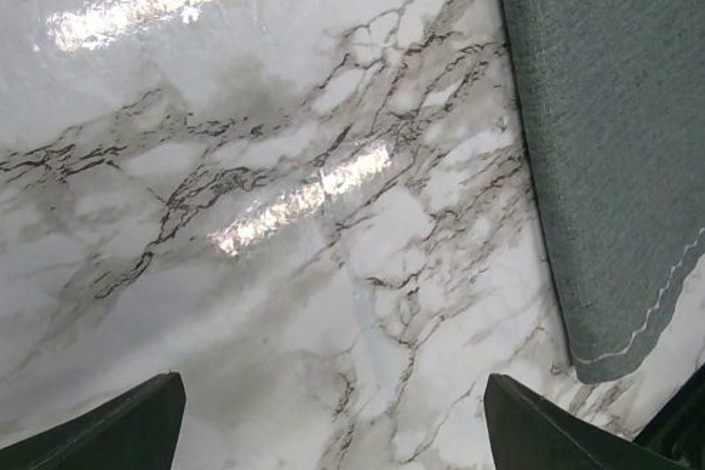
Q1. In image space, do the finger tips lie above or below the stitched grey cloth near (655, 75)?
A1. below

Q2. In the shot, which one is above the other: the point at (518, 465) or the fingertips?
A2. the fingertips

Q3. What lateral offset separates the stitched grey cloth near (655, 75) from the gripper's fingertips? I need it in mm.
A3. 161 mm to the right

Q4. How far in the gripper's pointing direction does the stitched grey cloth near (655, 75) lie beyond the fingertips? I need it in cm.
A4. 19.8 cm

